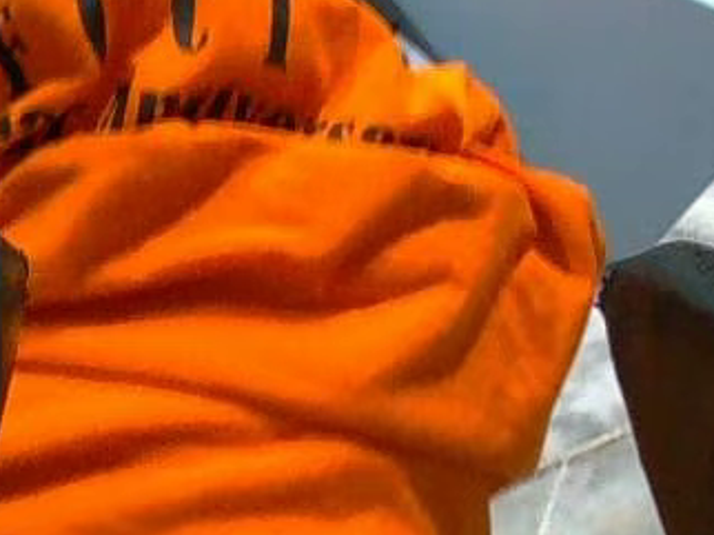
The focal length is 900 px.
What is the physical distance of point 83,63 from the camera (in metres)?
0.238

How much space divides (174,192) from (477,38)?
0.857 ft

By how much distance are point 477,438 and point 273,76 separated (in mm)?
125

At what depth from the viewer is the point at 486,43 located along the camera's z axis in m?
0.460

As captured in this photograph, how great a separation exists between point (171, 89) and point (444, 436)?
0.418 ft

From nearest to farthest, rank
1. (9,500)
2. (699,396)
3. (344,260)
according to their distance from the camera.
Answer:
(699,396), (9,500), (344,260)

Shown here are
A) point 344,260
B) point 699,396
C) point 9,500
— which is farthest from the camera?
point 344,260

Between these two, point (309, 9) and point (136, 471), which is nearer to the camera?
point (136, 471)

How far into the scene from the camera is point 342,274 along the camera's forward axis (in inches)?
10.19

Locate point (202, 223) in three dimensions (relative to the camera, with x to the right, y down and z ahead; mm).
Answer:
(-43, -12, 246)

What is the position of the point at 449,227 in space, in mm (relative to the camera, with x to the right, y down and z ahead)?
(27, -12, 277)

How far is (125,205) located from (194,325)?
38 millimetres

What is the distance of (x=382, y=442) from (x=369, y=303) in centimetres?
4.0

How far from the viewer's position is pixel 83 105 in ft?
0.785

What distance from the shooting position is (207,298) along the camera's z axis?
0.813 feet

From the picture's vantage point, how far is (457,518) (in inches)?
11.76

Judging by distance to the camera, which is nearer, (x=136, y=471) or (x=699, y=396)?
(x=699, y=396)

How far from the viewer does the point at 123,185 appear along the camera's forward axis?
235mm

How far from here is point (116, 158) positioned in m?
0.234

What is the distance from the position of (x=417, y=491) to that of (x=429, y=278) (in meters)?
0.063

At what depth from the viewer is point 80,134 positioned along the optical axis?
0.240 m

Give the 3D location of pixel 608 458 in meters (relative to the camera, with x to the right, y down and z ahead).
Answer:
(0.261, 0.200, 0.999)

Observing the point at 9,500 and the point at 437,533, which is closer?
the point at 9,500
